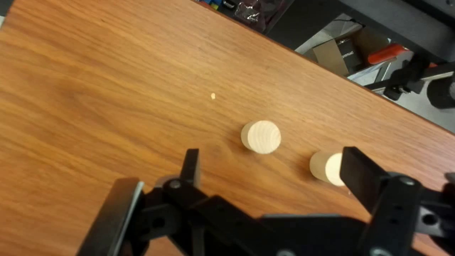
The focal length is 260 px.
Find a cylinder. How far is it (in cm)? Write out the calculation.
Location: (263, 137)
Opposite edges: (259, 120), (262, 154)
Size in pixels = √((262 − 259)² + (154 − 120)²) = 34 px
Physical size ≈ 3.0 cm
Depth = focal length × physical size / size in pixels = 260 × 3.0 / 34 = 22.9 cm
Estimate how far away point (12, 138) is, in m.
0.230
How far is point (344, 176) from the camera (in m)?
0.158
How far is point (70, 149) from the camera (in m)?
0.236
